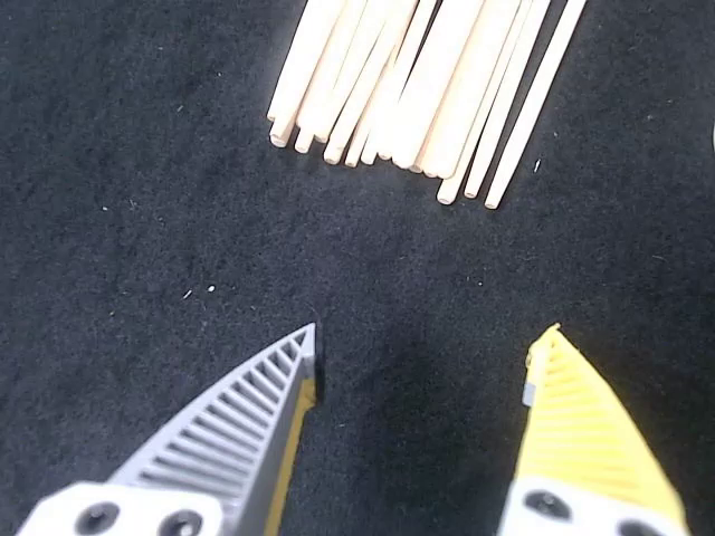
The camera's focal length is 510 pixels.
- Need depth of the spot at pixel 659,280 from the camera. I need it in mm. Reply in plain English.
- The z-distance from the camera to the spot at pixel 659,280 is 148 mm.
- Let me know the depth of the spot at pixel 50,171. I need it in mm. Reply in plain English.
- The z-distance from the camera to the spot at pixel 50,171 is 183 mm.
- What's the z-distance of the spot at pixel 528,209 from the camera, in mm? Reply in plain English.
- From where the picture was taken, the spot at pixel 528,209 is about 158 mm away.
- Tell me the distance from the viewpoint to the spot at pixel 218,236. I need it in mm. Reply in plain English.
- The range from the camera to the spot at pixel 218,236 is 168 mm.
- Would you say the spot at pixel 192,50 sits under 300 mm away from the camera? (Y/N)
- Y
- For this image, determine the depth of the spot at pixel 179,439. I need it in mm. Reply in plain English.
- Looking through the camera, the spot at pixel 179,439 is about 90 mm away.
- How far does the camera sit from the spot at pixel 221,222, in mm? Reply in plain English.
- The depth of the spot at pixel 221,222 is 169 mm.
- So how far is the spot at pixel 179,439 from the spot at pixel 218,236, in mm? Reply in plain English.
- The vector from the spot at pixel 179,439 to the spot at pixel 218,236 has a length of 88 mm.
